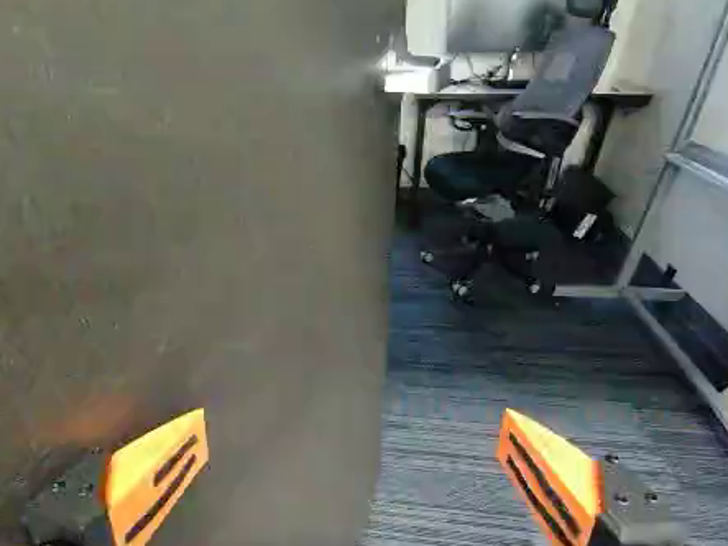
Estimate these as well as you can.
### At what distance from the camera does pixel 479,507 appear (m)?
1.01 meters.

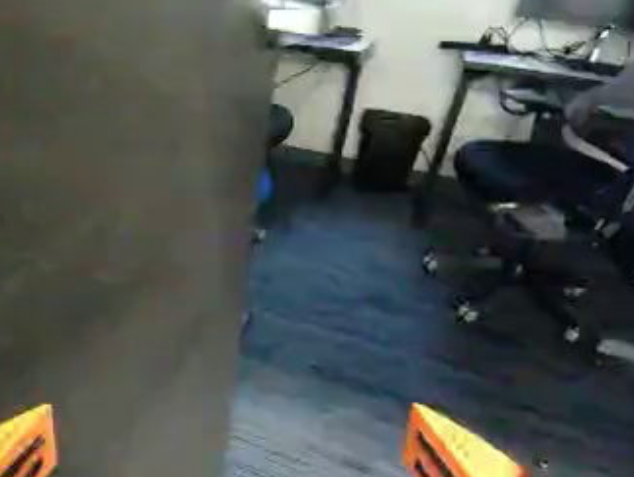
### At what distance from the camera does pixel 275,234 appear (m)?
2.26 meters.

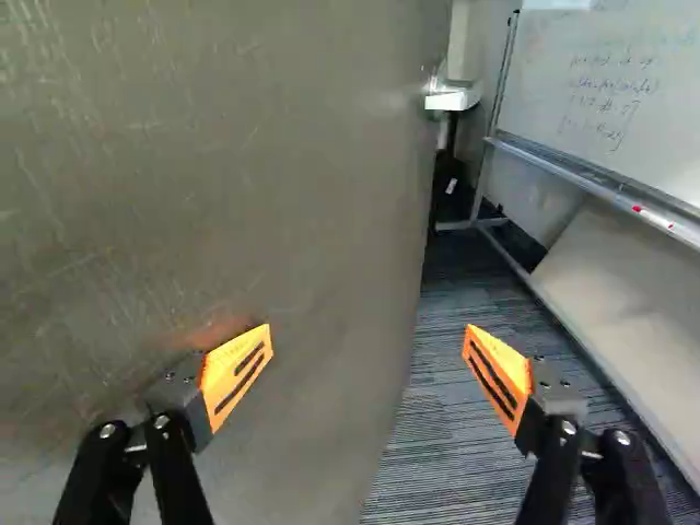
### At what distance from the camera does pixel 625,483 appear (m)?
0.08 meters.

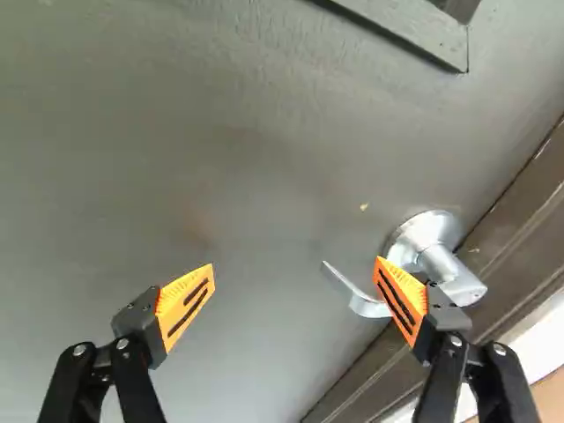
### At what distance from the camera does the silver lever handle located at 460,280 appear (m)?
0.18 meters.

